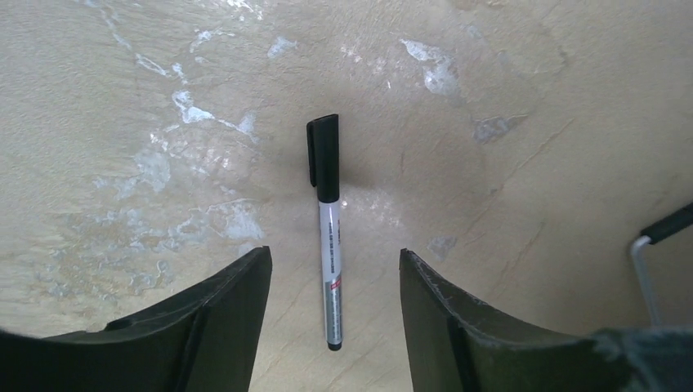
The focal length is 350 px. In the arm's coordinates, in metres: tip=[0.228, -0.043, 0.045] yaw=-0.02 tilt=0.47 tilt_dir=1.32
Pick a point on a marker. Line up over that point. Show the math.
Marker: at (328, 233)
Where the gripper would land: (328, 223)
Offset right in the picture ≈ 0.000 m
Offset up in the picture ≈ -0.006 m
Picture right, in the arm's axes = (cos(yaw), sin(yaw)) = (cos(-0.02), sin(-0.02)) = (1.000, -0.020)
Picture up, in the arm's axes = (-sin(yaw), cos(yaw)) = (0.020, 1.000)
Move = offset right × picture right + offset up × picture up = 0.000 × (1.000, -0.020) + (-0.006) × (0.020, 1.000) = (0.000, -0.006) m
New position = tip + move = (0.228, -0.043) + (0.000, -0.006) = (0.228, -0.049) m
Length of the move = √(0.000² + (-0.006)²) = 0.006 m
Lined up already (within 0.02 m)? 0.006 < 0.02, so yes
